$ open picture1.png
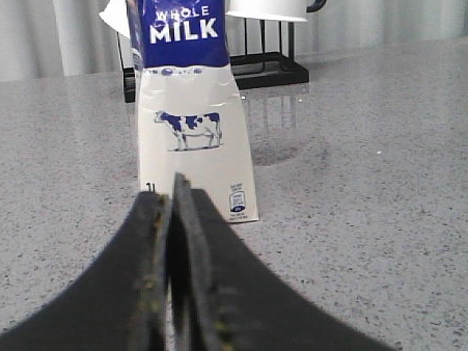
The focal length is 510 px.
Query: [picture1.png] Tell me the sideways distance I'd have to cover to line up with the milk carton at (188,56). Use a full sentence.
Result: To be in line with the milk carton at (188,56), the fingertips should slide 0.5 inches to the right.
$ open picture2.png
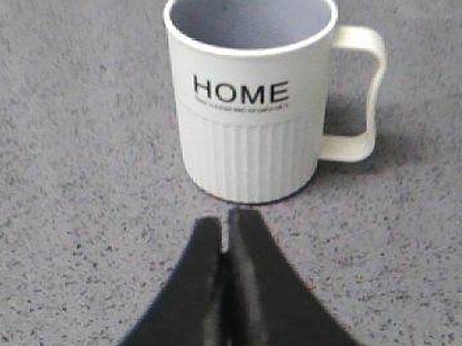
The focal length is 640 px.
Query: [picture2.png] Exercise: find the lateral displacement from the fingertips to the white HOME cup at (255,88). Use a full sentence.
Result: Measured left/right from the fingertips, the white HOME cup at (255,88) sits 0.5 inches to the right.
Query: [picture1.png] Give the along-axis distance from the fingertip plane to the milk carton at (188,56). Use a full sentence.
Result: The gripper's remaining advance to be level with the milk carton at (188,56) is 6.8 inches.
